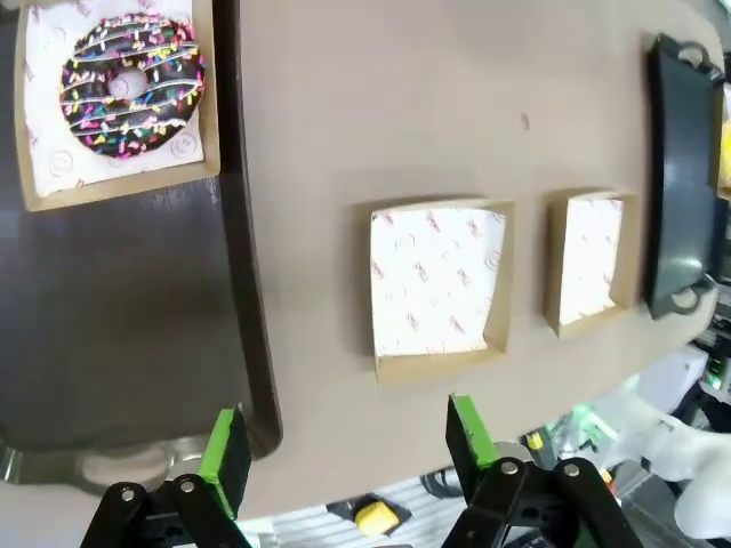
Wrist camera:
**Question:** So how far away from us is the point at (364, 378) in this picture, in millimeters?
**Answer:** It's roughly 358mm from the lens.

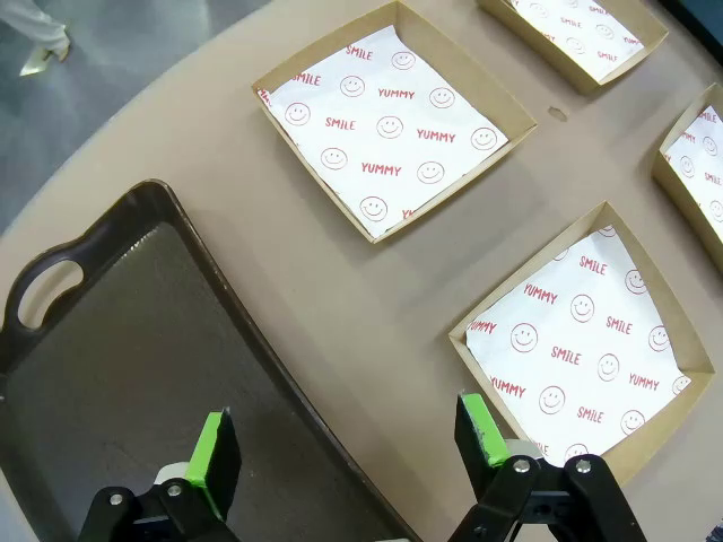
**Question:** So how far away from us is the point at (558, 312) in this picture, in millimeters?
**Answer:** It's roughly 238mm from the lens.

